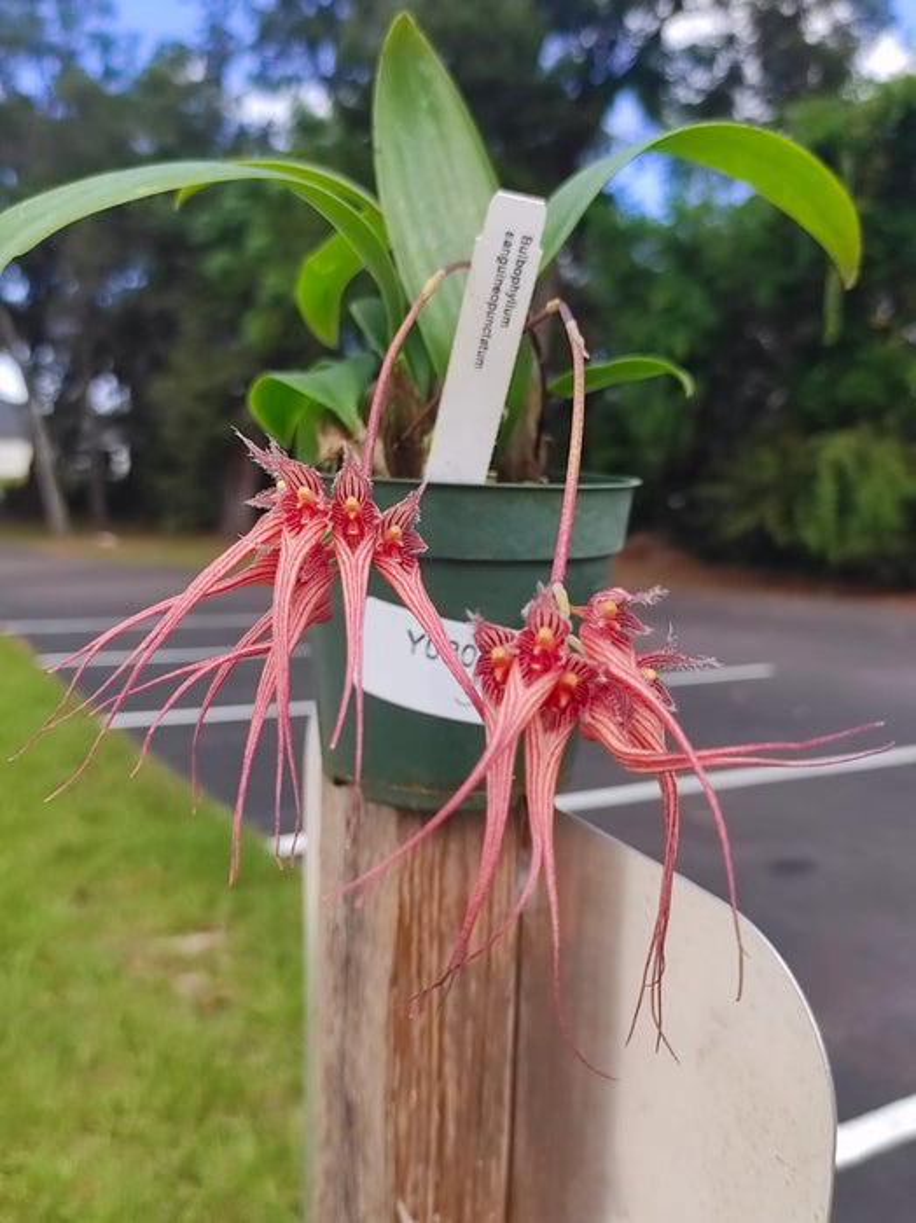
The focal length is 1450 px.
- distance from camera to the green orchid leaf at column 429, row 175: 521 mm
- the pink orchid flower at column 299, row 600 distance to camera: 366 mm
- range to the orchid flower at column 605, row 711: 351 mm
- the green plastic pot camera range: 475 mm
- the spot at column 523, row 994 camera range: 533 mm
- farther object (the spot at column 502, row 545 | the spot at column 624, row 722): the spot at column 502, row 545
